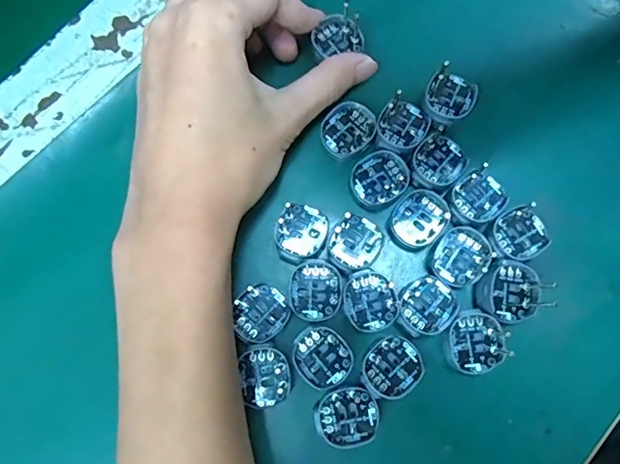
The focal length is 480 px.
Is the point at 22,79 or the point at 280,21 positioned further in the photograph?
the point at 22,79

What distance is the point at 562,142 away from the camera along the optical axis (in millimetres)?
258

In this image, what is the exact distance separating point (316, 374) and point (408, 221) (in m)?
0.08

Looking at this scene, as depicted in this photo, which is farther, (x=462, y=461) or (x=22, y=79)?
(x=22, y=79)

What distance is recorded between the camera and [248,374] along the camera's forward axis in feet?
0.71

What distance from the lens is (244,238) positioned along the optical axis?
228 millimetres

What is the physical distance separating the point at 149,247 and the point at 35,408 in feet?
0.36

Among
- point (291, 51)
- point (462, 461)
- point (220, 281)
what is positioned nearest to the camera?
point (220, 281)

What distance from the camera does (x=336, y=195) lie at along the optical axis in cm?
23.4

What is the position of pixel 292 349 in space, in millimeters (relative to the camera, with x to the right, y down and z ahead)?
(-8, 54, 219)

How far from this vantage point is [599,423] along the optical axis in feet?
0.72

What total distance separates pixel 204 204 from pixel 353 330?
0.09 m

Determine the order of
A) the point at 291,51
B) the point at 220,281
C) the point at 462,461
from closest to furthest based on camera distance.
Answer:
the point at 220,281
the point at 462,461
the point at 291,51

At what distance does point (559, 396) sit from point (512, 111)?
0.492 ft

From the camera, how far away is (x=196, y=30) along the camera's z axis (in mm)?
190

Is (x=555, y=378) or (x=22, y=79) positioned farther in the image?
(x=22, y=79)

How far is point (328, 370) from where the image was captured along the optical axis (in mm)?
218

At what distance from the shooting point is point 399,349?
21.9 cm

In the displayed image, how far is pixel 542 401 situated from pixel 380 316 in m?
0.08

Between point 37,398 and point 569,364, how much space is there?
25.1 centimetres

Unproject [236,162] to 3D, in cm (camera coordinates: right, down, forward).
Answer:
(-3.1, -2.9, 20.1)

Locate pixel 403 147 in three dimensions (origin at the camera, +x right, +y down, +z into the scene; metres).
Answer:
(0.046, -0.042, 0.238)

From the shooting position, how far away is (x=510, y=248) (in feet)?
0.75
